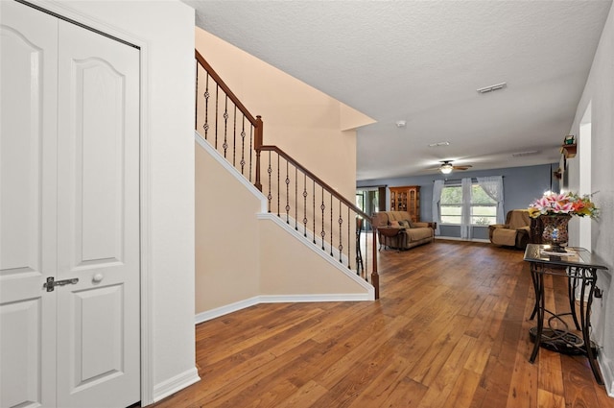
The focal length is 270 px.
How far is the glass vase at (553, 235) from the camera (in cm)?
226.4
